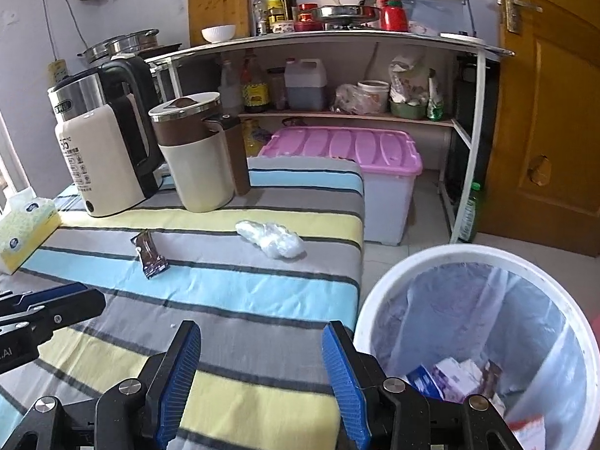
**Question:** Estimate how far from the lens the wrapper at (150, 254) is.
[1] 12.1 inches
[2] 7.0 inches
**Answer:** 1

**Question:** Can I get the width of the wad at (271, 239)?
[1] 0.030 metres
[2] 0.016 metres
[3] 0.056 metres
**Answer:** 1

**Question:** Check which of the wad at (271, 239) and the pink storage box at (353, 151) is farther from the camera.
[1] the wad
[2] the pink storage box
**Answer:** 2

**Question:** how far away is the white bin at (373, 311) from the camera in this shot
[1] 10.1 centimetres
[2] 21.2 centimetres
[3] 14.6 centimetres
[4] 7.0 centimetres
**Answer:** 2

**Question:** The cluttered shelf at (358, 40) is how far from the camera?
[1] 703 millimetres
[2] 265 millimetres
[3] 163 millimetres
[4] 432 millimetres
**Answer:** 1

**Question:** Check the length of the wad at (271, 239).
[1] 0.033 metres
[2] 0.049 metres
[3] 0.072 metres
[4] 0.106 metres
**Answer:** 3

